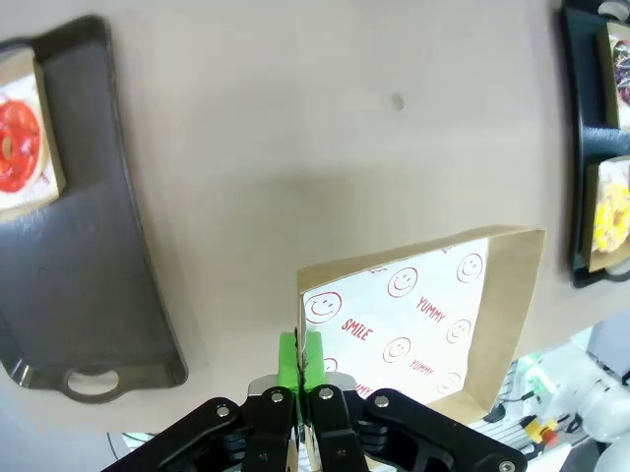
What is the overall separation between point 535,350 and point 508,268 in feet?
1.305

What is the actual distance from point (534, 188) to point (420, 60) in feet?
0.667

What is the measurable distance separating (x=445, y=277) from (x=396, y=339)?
0.129ft

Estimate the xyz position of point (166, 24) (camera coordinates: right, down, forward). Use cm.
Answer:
(-13.2, -20.5, 27.1)

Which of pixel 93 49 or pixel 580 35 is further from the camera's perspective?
pixel 580 35

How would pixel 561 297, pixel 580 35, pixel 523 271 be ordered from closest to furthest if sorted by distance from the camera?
1. pixel 523 271
2. pixel 580 35
3. pixel 561 297

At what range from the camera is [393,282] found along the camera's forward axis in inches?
6.16

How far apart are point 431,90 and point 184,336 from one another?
0.367 meters

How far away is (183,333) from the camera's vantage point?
0.368 m

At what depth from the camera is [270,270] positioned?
35.6cm

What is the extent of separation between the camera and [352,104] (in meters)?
0.316

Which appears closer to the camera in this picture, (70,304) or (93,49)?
(93,49)

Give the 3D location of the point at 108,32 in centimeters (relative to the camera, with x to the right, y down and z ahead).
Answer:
(-19.3, -20.3, 26.4)

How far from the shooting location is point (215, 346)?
0.376m

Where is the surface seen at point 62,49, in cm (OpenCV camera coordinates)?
(-24.5, -19.3, 25.7)

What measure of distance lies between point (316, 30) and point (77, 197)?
28.3 centimetres

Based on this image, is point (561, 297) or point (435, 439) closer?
point (435, 439)

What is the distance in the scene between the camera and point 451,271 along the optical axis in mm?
166

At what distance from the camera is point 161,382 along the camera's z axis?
0.360 m

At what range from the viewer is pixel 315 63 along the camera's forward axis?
30.0 centimetres

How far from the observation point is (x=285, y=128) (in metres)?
0.316

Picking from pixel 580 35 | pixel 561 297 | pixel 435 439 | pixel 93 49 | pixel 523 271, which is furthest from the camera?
pixel 561 297

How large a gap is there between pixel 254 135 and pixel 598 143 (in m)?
0.437
